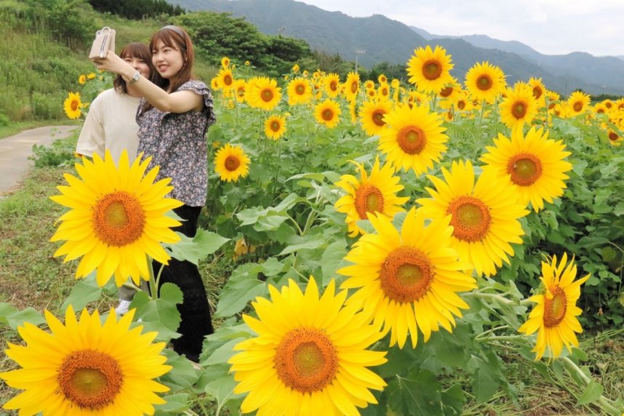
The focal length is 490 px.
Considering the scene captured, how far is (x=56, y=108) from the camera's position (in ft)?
47.5

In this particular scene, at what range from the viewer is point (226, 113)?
525 cm

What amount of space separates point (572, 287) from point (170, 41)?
2.48 meters

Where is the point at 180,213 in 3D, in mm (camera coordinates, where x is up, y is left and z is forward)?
(-32, 773, 2910)

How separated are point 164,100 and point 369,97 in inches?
150

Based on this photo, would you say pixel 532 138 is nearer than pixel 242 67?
Yes

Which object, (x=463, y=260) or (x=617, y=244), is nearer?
(x=463, y=260)

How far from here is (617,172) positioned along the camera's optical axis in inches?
148

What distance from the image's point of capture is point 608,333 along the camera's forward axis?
348 cm

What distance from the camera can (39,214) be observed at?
5.61 meters

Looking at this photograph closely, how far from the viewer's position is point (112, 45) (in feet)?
6.73

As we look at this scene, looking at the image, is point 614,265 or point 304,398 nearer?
point 304,398

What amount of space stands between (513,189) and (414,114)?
1.03m

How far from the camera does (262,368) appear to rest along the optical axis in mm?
948

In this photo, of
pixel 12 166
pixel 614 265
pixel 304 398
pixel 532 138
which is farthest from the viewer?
pixel 12 166

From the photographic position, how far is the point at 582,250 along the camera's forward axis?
386 cm

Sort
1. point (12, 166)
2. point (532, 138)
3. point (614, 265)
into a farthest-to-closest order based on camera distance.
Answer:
1. point (12, 166)
2. point (614, 265)
3. point (532, 138)

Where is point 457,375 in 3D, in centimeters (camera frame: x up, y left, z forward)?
(-97, -84, 285)

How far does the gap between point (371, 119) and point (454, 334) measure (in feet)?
8.48

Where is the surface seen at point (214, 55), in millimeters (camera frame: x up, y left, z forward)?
(7857, 5044, 25500)

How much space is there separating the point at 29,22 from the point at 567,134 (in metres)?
22.2

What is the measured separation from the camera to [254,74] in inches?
852

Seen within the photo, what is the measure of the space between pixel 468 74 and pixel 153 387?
3730 millimetres
